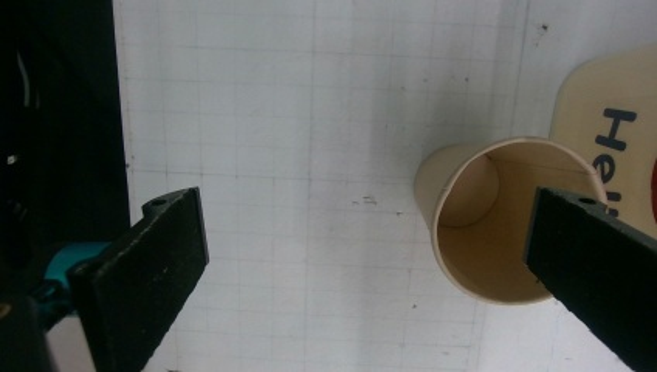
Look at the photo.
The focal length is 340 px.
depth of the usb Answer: The camera can't see the usb from here.
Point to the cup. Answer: (495, 225)
